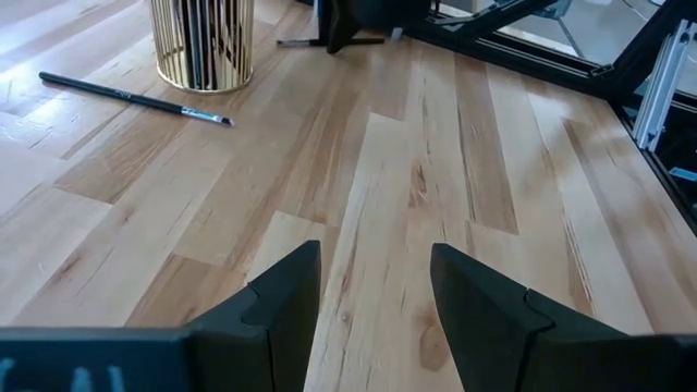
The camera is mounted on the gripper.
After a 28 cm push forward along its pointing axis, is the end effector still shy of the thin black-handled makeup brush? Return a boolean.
false
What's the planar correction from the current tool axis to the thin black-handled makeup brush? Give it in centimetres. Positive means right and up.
[-18.3, 3.8]
